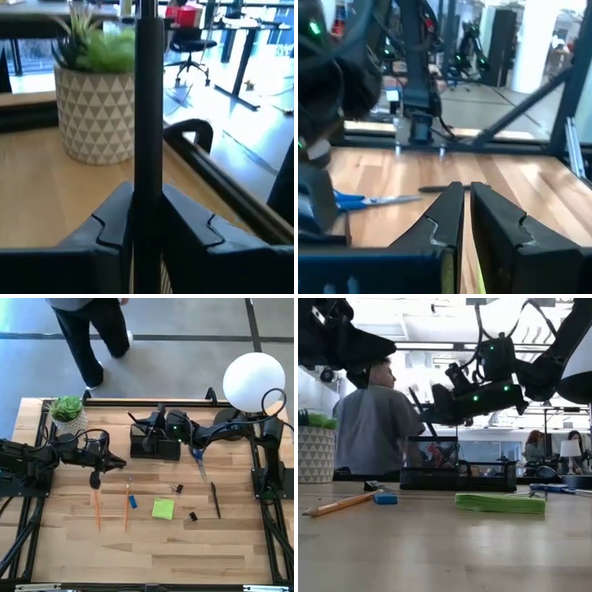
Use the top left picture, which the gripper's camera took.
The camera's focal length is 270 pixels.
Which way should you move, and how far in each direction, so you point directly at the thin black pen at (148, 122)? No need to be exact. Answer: Left: 0 centimeters and up: 3 centimeters
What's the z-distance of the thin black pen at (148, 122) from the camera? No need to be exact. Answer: 9 centimeters
